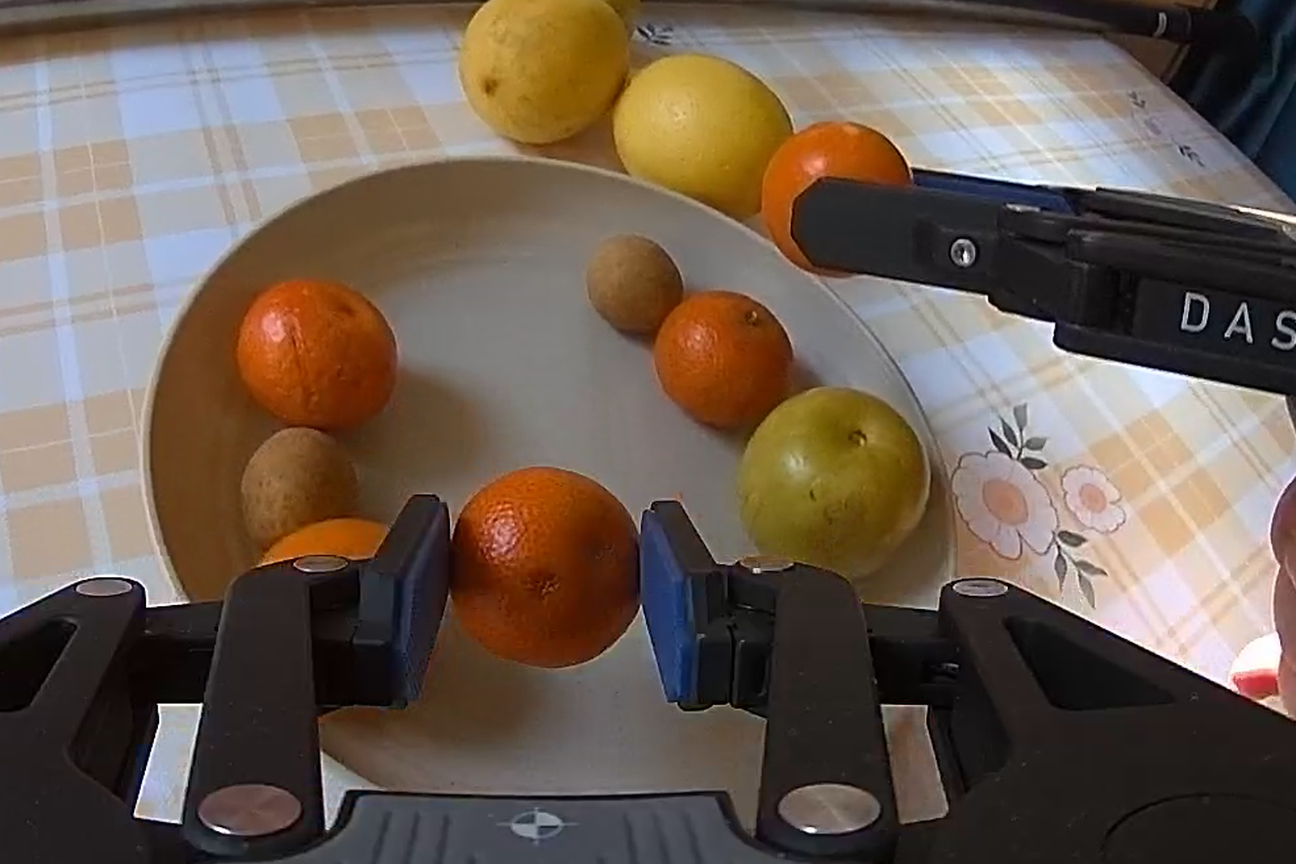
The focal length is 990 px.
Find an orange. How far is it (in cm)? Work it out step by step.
Location: (545, 551)
Opposite edges: (544, 467), (544, 666)
Size in pixels = 666 - 467 = 199 px
Actual size ≈ 3.0 cm
Depth = focal length * actual size / size in pixels = 990 * 3.0 / 199 = 14.9 cm
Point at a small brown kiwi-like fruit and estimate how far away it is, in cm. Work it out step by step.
Location: (633, 279)
Opposite edges: (603, 319), (661, 246)
Size in pixels = sqrt((661 - 603)^2 + (319 - 246)^2) = 93 px
Actual size ≈ 2.6 cm
Depth = focal length * actual size / size in pixels = 990 * 2.6 / 93 = 27.7 cm
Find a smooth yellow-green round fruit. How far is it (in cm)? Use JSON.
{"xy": [699, 130], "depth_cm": 30.0}
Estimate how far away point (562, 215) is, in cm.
29.4
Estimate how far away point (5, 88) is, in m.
0.308
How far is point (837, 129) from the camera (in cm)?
21.2
